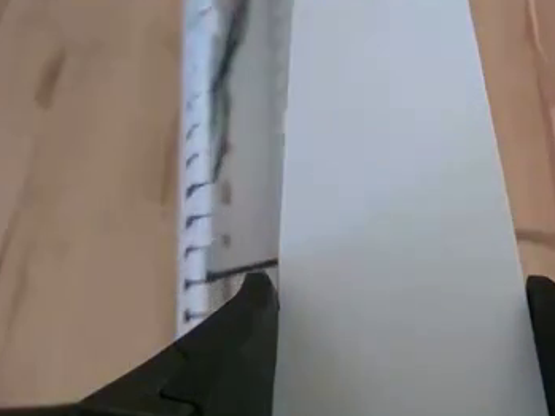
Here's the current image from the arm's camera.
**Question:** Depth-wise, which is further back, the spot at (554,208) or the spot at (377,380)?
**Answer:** the spot at (554,208)

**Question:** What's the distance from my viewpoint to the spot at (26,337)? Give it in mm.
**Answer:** approx. 279 mm

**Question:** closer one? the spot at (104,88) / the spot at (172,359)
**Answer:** the spot at (172,359)

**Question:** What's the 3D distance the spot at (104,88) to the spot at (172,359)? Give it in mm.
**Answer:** approx. 312 mm

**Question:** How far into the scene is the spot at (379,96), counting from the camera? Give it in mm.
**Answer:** approx. 131 mm

